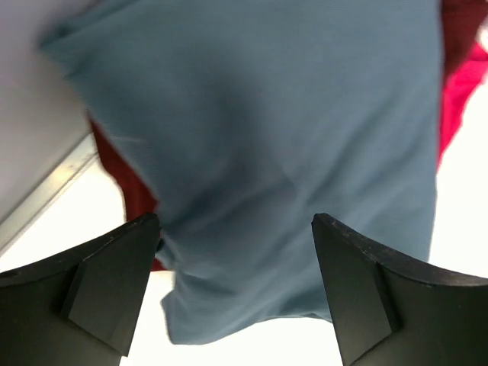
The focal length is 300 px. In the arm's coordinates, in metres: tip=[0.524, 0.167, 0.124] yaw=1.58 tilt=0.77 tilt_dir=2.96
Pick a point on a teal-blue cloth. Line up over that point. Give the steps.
Teal-blue cloth: at (263, 114)
Where the gripper would land: (234, 219)
Error right in the image ~ 0.012 m
Error up in the image ~ 0.050 m
Image right, in the arm's axes = (cos(yaw), sin(yaw)) = (cos(1.58), sin(1.58)) = (-0.009, 1.000)
Image up, in the arm's axes = (-sin(yaw), cos(yaw)) = (-1.000, -0.009)
Move = error right * image right + error up * image up = 0.012 * (-0.009, 1.000) + 0.050 * (-1.000, -0.009) = (-0.050, 0.012) m
Goal = tip + move = (0.524, 0.167) + (-0.050, 0.012) = (0.474, 0.179) m
Length of the move = sqrt((-0.050)**2 + 0.012**2) = 0.051 m
Lined up to begin with (within 0.02 m)? 0.051 >= 0.02, so no
